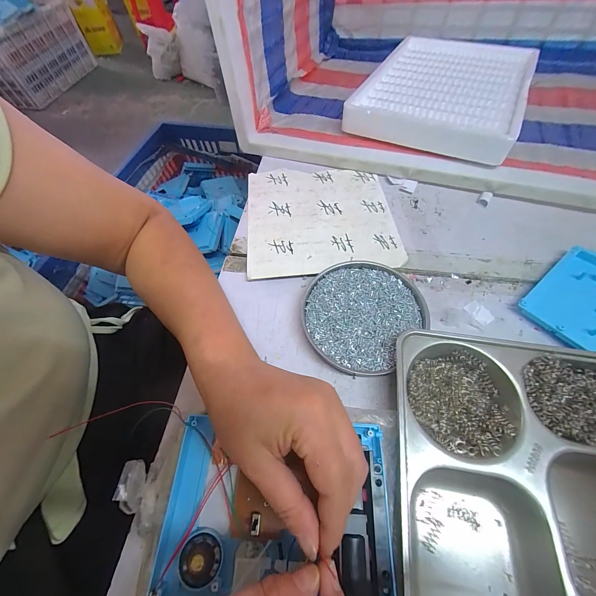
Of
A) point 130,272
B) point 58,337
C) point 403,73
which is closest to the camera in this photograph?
point 58,337

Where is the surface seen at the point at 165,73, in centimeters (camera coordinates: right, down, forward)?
(-103.9, -176.2, 213.9)

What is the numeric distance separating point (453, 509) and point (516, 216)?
0.380 m

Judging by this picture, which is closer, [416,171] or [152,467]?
[152,467]

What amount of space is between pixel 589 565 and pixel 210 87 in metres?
2.628

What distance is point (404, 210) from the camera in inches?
16.06

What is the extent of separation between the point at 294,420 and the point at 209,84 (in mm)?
2490

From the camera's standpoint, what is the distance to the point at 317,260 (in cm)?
35.7

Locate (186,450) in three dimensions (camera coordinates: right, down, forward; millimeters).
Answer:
(-93, 127, 228)

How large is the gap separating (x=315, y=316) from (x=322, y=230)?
0.460 ft

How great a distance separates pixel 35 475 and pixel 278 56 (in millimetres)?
654

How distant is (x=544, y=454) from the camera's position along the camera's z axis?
8.65 inches

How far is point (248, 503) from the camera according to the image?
0.671ft

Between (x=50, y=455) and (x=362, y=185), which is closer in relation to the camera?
(x=50, y=455)

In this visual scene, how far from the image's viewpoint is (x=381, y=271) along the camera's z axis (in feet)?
1.092

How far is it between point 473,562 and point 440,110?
0.558 metres

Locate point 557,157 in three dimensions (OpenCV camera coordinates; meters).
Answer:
(0.391, -0.211, 0.411)

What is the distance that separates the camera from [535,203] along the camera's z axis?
39.4cm

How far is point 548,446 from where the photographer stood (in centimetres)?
22.3

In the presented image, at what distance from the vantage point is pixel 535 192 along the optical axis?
391 mm

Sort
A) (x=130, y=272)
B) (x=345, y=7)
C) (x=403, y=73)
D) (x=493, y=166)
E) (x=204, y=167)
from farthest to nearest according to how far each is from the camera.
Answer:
1. (x=204, y=167)
2. (x=345, y=7)
3. (x=403, y=73)
4. (x=493, y=166)
5. (x=130, y=272)

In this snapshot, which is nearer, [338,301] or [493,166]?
[338,301]

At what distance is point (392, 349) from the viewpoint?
0.286m
